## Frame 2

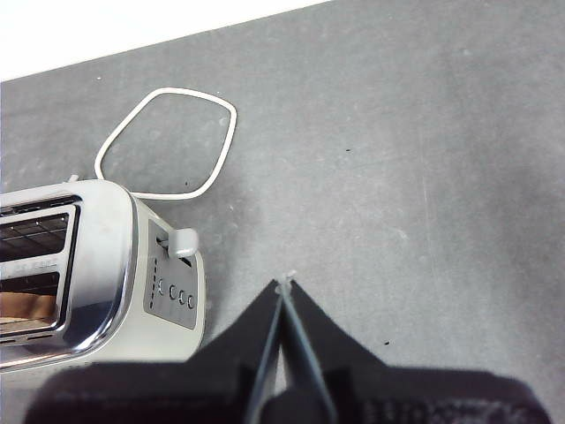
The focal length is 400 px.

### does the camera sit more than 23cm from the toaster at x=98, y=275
yes

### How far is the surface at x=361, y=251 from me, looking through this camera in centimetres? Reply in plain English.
The depth is 46.4cm.

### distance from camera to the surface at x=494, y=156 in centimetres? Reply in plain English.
Close to 48.1cm.

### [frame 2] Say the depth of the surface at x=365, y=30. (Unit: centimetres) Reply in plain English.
It's roughly 60.4cm from the lens.

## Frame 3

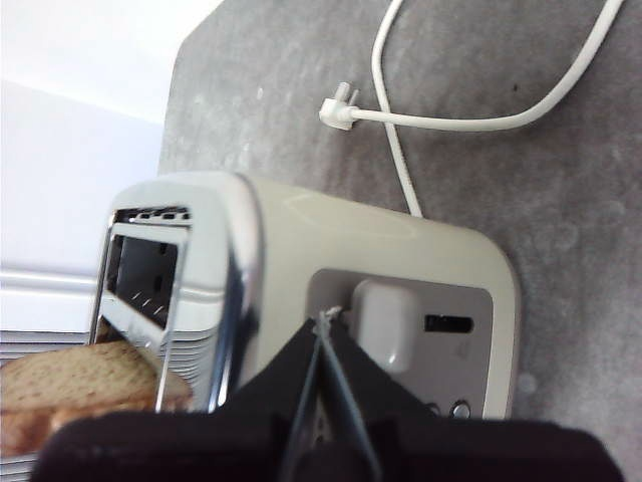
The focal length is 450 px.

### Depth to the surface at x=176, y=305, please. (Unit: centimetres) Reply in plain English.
Estimated at 18.2cm.

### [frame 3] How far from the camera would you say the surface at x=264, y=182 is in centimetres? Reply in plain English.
Around 17.7cm.

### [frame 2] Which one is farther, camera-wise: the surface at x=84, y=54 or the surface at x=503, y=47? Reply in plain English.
The farther one is the surface at x=84, y=54.

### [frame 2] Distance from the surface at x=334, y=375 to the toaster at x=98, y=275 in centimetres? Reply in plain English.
My estimate is 28.7cm.

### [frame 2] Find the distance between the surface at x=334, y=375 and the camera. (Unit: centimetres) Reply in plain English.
It's roughly 6.8cm from the lens.

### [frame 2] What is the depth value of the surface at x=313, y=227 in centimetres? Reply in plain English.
The depth is 48.7cm.

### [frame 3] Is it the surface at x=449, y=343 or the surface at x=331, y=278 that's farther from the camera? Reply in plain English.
It's the surface at x=449, y=343.

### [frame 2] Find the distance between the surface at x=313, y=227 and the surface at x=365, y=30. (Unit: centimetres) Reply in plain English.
About 32.7cm apart.

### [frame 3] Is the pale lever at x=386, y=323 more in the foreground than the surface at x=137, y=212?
yes

